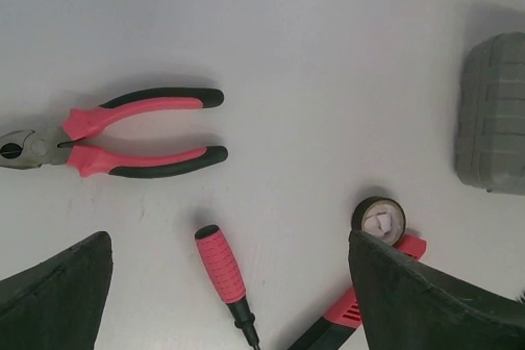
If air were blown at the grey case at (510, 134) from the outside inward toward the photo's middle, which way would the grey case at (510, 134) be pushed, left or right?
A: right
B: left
B
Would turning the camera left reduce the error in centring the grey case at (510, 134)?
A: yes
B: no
B
